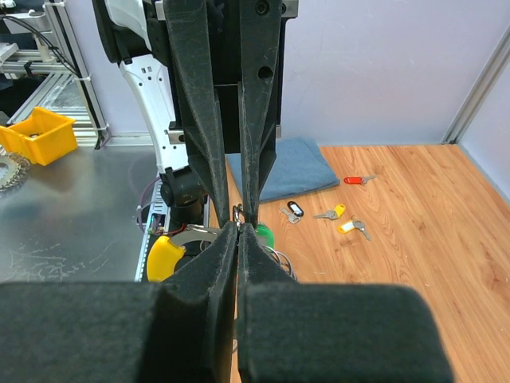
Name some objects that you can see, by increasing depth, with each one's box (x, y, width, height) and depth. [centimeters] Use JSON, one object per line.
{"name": "key with yellow tag", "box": [314, 204, 33, 16], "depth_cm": 69.8}
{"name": "key with black tag", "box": [288, 201, 16, 17], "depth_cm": 69.8}
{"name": "yellow plastic bin", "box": [0, 107, 77, 58], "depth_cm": 72.1}
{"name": "key with red tag", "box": [343, 175, 33, 10], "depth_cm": 77.0}

